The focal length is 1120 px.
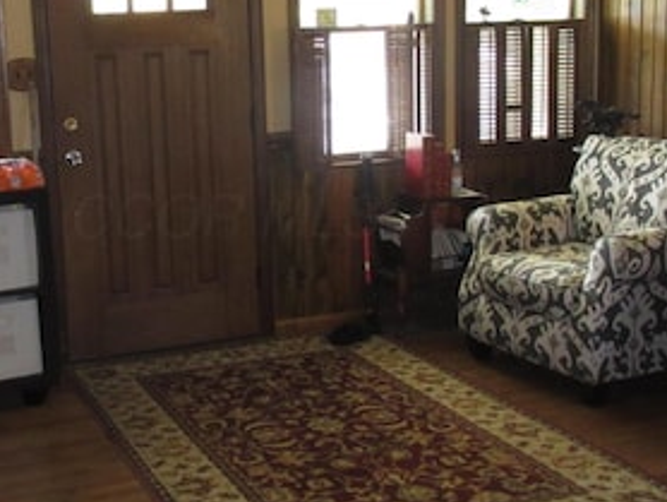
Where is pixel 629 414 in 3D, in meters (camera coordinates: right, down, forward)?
(1.06, 0.58, 4.17)

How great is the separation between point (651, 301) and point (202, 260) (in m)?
1.91

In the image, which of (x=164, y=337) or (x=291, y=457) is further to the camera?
(x=164, y=337)

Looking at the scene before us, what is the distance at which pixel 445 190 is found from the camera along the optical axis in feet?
16.5

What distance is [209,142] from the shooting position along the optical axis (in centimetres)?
489

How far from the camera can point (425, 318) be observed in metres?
5.29

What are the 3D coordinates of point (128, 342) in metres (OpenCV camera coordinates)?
(-0.91, 0.40, 4.89)

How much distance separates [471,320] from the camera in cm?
476

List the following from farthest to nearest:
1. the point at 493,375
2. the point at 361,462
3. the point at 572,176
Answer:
the point at 572,176, the point at 493,375, the point at 361,462

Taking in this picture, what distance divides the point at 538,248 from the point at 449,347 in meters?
0.59

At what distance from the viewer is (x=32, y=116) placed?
4.55 meters

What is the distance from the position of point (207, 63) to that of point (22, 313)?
1388 mm

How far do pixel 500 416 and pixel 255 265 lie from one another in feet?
4.81

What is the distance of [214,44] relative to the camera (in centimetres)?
482

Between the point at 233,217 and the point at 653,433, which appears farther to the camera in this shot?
the point at 233,217

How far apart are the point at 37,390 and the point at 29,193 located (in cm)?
77

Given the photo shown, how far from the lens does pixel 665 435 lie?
3958 millimetres

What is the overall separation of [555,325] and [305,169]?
55.5 inches

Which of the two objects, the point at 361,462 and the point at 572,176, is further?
the point at 572,176

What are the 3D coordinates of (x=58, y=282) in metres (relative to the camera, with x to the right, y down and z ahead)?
(-1.18, 0.13, 4.71)

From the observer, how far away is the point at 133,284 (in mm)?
4863

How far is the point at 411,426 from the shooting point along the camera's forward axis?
4016 millimetres

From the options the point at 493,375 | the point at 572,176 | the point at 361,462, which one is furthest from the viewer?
the point at 572,176
